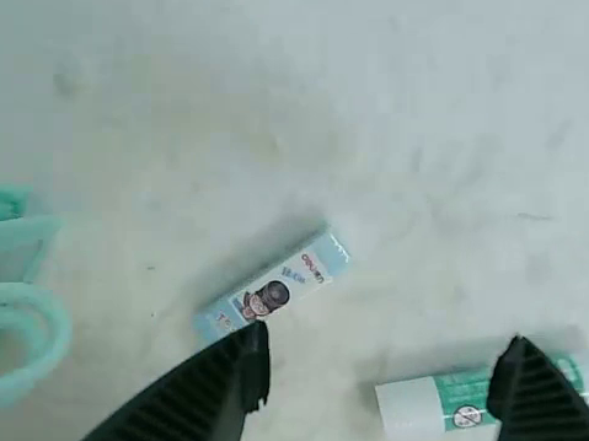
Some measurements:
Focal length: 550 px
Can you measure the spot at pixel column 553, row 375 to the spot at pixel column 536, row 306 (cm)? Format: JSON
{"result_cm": 10.7}
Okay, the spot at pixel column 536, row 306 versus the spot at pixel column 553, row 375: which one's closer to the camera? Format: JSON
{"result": "spot at pixel column 553, row 375"}
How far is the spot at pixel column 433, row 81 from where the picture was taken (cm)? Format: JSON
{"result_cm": 20.4}
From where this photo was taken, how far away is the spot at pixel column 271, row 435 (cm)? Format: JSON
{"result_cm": 21.8}
